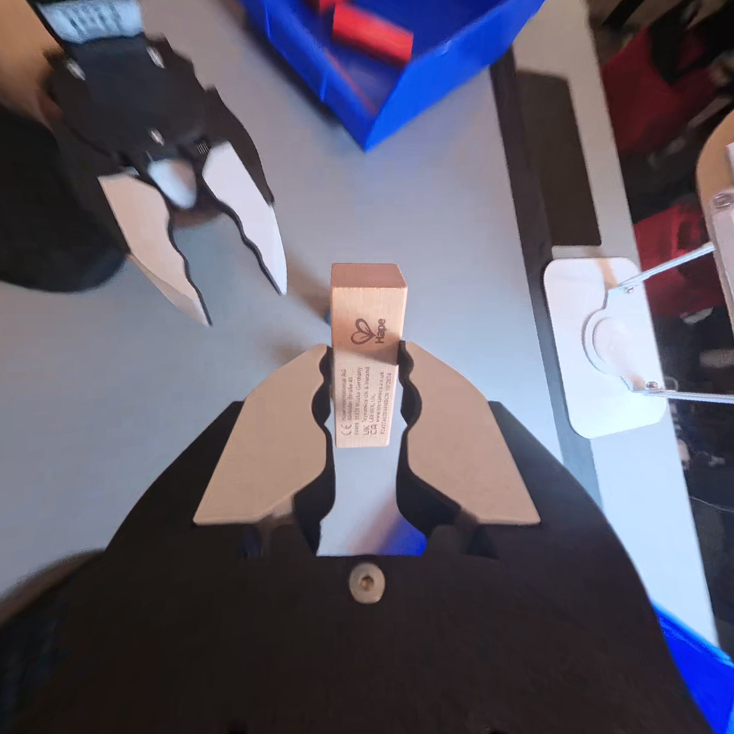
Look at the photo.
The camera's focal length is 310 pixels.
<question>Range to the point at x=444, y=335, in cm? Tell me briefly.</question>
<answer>From the viewpoint of this photo, the point at x=444, y=335 is 34.3 centimetres away.</answer>
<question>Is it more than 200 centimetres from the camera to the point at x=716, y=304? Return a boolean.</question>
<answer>false</answer>
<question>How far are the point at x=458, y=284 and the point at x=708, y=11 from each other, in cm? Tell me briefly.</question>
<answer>The distance of the point at x=458, y=284 from the point at x=708, y=11 is about 214.1 centimetres.</answer>
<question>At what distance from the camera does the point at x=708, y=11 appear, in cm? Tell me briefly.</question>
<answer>Seen from the camera, the point at x=708, y=11 lies at a depth of 129.2 centimetres.</answer>
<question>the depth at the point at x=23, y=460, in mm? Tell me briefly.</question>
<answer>In this image, the depth of the point at x=23, y=460 is roughly 235 millimetres.</answer>
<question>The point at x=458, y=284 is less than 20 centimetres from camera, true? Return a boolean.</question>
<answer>false</answer>
